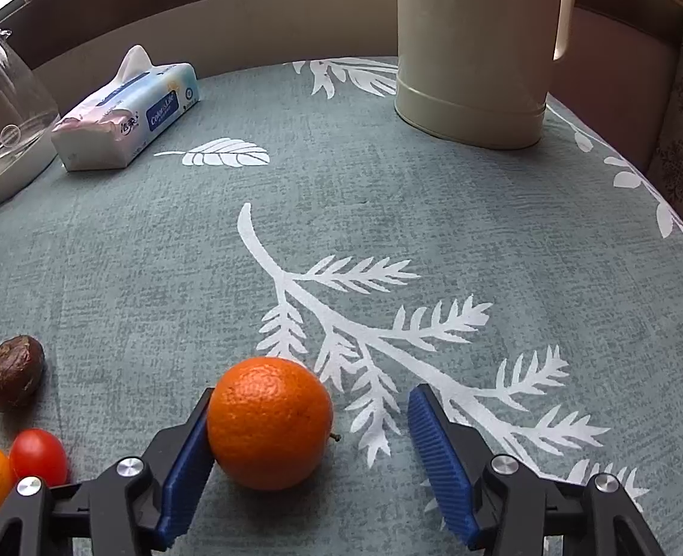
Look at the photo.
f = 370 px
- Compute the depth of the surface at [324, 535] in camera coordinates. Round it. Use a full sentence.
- The camera is separated from the surface at [324, 535] by 4 in.
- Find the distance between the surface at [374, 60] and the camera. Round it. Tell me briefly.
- The depth of the surface at [374, 60] is 14 in.
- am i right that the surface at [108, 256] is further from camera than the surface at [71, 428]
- yep
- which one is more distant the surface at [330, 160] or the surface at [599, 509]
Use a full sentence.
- Of the two, the surface at [330, 160] and the surface at [599, 509], the farther is the surface at [330, 160].
